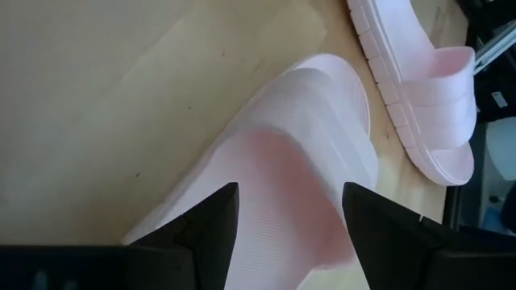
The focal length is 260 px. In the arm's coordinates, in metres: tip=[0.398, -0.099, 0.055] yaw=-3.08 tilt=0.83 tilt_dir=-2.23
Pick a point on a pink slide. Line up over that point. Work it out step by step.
Pink slide: at (423, 73)
Where the gripper would land: (221, 198)
Error right in the picture: about 0.183 m
Error up in the picture: about 0.118 m
Picture right, in the arm's axes = (cos(yaw), sin(yaw)) = (cos(-3.08), sin(-3.08)) = (-0.998, -0.062)
Picture up, in the arm's axes = (-sin(yaw), cos(yaw)) = (0.062, -0.998)
Move = error right * picture right + error up * picture up = 0.183 * (-0.998, -0.062) + 0.118 * (0.062, -0.998) = (-0.175, -0.129) m
Goal = tip + move = (0.398, -0.099) + (-0.175, -0.129) = (0.223, -0.228) m
Length of the move = sqrt((-0.175)^2 + (-0.129)^2) = 0.217 m
Lined up before the move (within 0.02 m)? 0.217 >= 0.02, so no
